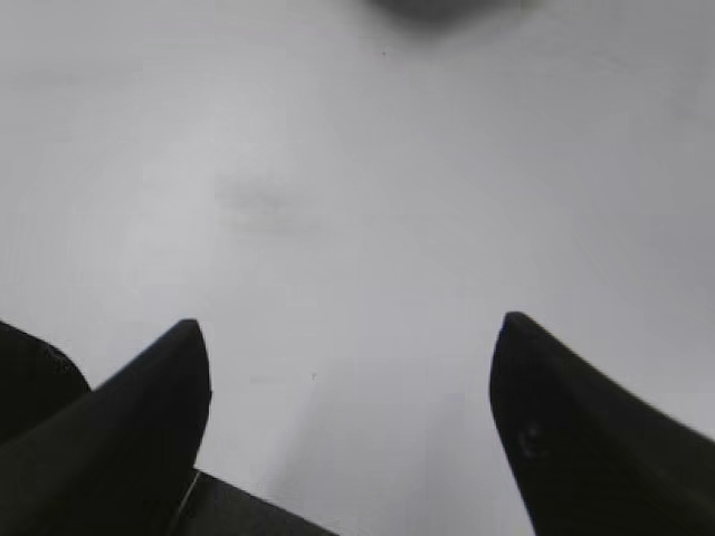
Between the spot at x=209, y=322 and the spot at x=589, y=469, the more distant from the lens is the spot at x=209, y=322.
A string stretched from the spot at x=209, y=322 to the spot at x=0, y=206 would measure 12.0cm.
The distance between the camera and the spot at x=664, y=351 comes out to 31.7cm.
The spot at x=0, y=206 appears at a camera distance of 28.0cm.
